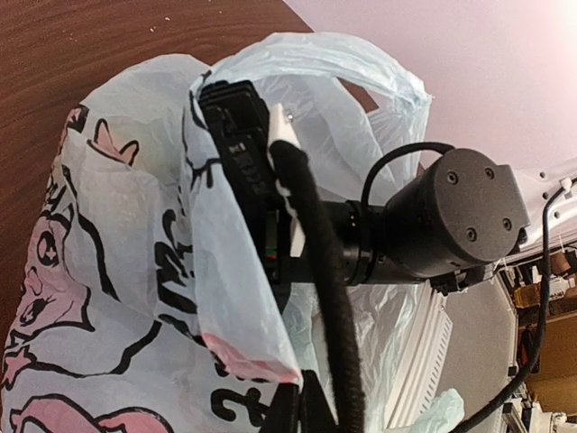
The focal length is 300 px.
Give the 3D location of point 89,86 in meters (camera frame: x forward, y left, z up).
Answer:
(0.231, 0.205, 0.139)

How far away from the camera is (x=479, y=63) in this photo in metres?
0.470

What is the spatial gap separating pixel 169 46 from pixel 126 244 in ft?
0.922

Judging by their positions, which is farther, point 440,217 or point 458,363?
point 458,363

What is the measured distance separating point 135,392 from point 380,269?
0.196 meters

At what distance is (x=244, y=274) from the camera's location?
3.73 inches

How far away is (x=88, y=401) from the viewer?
0.513ft

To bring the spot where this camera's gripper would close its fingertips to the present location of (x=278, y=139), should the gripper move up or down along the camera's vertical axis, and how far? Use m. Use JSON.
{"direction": "up", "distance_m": 0.086}

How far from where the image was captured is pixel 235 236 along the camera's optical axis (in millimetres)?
99

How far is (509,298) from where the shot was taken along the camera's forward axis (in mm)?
789

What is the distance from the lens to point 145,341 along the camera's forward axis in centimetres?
19.8

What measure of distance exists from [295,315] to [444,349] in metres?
0.351

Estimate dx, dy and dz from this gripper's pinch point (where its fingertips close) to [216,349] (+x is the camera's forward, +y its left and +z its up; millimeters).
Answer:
(2, 28, 11)

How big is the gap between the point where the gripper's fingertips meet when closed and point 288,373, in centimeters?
1.3

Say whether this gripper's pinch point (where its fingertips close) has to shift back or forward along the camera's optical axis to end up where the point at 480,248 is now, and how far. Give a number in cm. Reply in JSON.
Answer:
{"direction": "forward", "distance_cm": 2.4}

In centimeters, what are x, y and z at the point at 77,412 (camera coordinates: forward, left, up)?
(14.8, 15.4, -13.2)

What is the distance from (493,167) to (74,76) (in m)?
0.357

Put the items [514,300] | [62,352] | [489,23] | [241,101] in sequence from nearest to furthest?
[241,101]
[62,352]
[489,23]
[514,300]

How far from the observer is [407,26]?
498 mm

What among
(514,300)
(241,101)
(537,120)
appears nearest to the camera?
(241,101)

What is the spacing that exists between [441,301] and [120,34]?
24.50 inches

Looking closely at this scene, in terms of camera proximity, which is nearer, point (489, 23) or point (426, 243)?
point (426, 243)

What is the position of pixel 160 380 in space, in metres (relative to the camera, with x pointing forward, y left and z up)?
(0.194, 0.102, -0.116)

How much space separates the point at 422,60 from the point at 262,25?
0.330 m

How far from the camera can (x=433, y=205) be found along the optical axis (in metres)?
0.120

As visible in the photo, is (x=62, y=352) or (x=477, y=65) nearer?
(x=62, y=352)

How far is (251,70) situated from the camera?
0.118 metres
